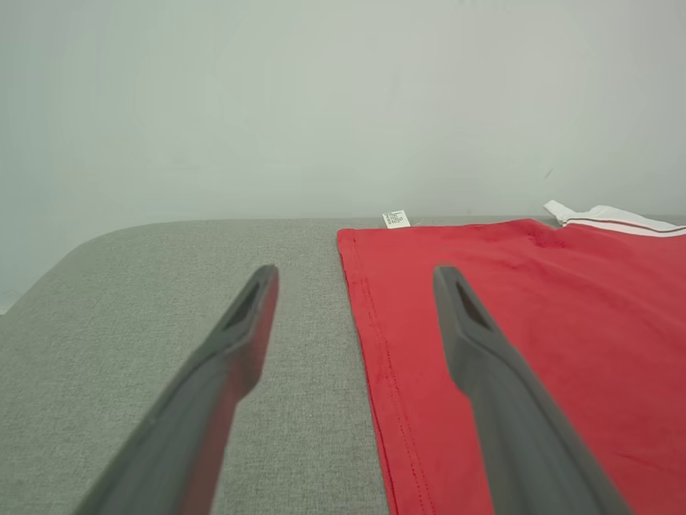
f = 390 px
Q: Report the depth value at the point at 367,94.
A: approximately 20.9 inches
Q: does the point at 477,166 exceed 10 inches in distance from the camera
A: yes
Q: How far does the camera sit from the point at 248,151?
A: approximately 22.4 inches
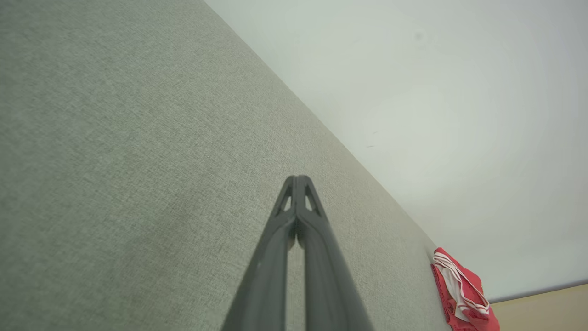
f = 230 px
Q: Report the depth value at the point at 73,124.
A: approximately 5.2 inches
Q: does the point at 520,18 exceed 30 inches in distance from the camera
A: no
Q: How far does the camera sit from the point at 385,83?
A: approximately 21.0 inches
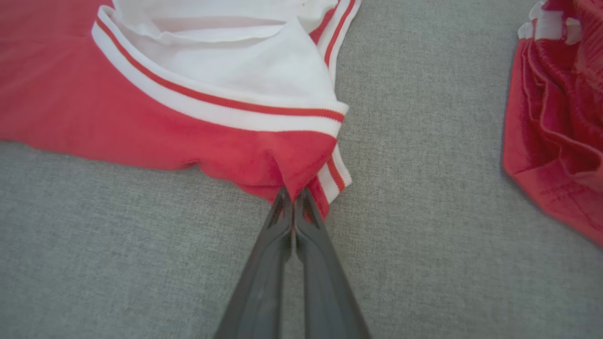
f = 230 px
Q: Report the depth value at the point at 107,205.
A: approximately 4.4 inches
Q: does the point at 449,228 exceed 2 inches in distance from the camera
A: yes
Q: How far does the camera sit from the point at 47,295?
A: approximately 4.0 inches
